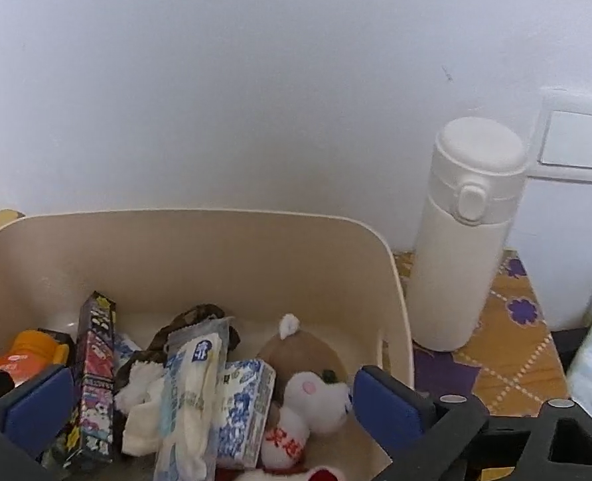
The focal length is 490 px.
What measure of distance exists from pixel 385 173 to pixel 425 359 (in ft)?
0.500

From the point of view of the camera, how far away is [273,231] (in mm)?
307

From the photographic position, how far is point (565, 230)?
17.46 inches

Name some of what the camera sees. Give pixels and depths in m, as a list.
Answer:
- wall socket (575, 137): 0.372 m
- white thermos (465, 229): 0.282 m
- container (183, 219): 0.306 m

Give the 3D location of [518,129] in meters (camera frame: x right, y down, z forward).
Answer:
(0.189, -0.092, 0.371)

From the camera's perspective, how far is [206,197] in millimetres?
398

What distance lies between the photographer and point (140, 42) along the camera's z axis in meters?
0.313

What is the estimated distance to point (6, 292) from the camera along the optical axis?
315 mm

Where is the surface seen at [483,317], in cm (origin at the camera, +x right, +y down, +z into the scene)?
(16.4, 6.5, 39.6)

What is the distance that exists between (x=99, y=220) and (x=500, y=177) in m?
0.255

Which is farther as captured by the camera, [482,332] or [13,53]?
[482,332]

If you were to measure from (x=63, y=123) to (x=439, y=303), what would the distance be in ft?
1.035

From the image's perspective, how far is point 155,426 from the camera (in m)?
0.260

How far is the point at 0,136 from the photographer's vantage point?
34.6cm

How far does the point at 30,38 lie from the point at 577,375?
513 mm

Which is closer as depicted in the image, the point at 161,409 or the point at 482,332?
the point at 161,409

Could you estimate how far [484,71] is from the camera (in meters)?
0.340
